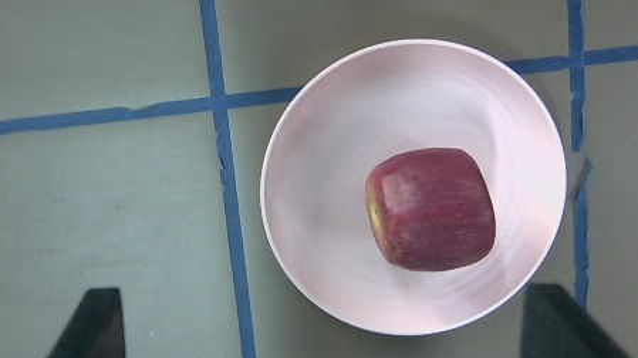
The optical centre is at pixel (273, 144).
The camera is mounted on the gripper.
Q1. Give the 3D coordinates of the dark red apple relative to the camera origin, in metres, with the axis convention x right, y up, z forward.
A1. 0.088, -0.029, 0.380

